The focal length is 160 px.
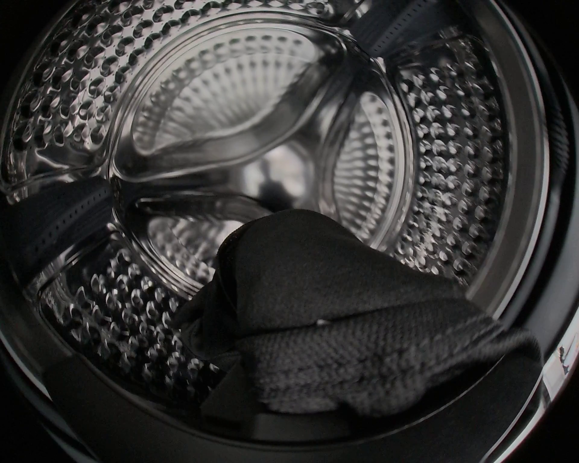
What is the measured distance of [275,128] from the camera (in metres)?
0.166

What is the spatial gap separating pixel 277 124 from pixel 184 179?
0.438ft

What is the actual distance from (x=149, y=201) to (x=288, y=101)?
22.8cm

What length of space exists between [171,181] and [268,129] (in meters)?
0.139

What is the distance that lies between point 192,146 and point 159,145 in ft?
0.165

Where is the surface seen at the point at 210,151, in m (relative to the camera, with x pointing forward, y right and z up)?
(0.163, -0.095, 0.096)

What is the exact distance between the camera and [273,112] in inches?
6.37

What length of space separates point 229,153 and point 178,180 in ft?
0.246

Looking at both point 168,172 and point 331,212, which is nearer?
point 168,172

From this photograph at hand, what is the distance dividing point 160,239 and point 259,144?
195 mm

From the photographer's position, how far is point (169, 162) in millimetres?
158

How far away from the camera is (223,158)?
168 mm

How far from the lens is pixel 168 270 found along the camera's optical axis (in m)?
0.197

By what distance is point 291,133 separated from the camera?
0.561 ft

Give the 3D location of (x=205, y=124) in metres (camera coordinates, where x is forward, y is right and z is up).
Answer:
(0.157, -0.104, 0.133)

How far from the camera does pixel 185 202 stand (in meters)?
0.183

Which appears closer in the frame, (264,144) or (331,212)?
(264,144)

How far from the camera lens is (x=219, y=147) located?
16.4cm

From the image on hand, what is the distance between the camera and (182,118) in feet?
0.489

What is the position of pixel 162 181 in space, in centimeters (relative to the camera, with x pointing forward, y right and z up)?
(16.4, -16.5, 6.4)
